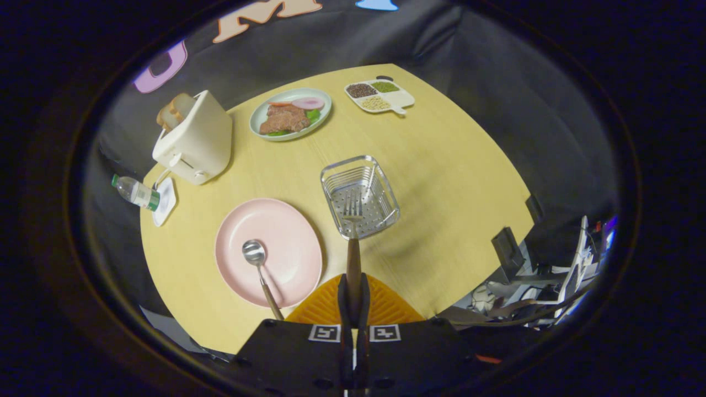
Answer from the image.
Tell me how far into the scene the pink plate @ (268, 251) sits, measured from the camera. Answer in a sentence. The distance from the camera to the pink plate @ (268, 251) is 27.3 centimeters.
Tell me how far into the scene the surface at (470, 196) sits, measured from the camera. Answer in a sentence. The distance from the camera to the surface at (470, 196) is 32.5 centimeters.
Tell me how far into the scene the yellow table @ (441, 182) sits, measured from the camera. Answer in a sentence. The distance from the camera to the yellow table @ (441, 182) is 33.3 centimeters.
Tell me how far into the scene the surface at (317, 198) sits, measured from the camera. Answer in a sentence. The distance from the camera to the surface at (317, 198) is 31.4 centimeters.
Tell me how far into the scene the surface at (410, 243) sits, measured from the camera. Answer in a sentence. The distance from the camera to the surface at (410, 243) is 29.6 centimeters.
